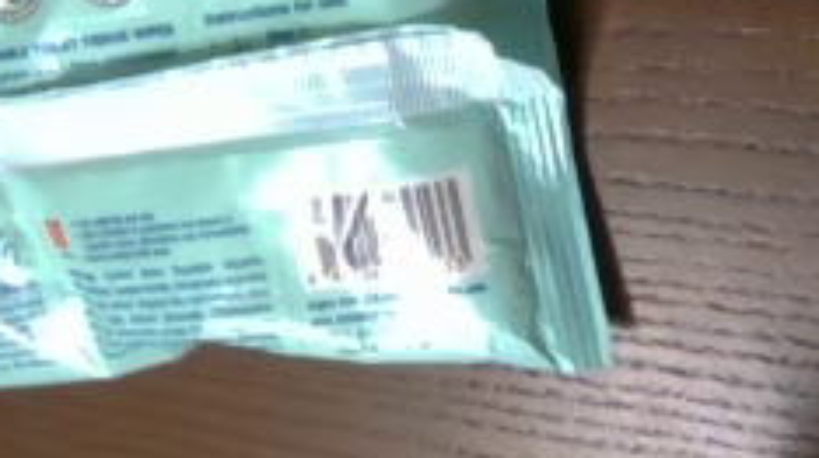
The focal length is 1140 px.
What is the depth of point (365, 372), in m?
0.197
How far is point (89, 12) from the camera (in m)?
0.170
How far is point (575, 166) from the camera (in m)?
0.170
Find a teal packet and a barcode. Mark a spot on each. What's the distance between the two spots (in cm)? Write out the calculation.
Teal packet: pixel (306, 201), depth ≈ 16.9 cm
Barcode: pixel (400, 229), depth ≈ 16.7 cm
Difference in the image plane ≈ 1.5 cm
Depth difference = 16.9 − 16.7 = 0.2 cm
Total distance = √(difference in the image plane² + depth difference²) = √(1.5² + 0.2²) = 1.5 cm
